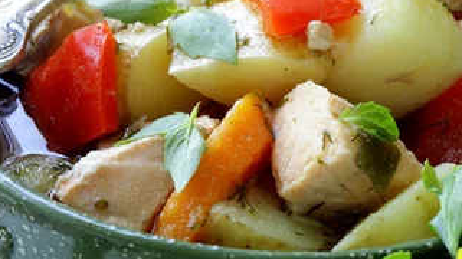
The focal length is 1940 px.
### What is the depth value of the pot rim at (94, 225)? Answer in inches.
16.5 in.

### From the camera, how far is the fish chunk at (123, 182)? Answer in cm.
44.8 cm.

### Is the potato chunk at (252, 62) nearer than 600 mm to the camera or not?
Yes.

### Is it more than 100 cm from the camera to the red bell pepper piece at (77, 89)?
No.

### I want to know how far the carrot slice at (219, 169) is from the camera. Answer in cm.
45.1 cm.

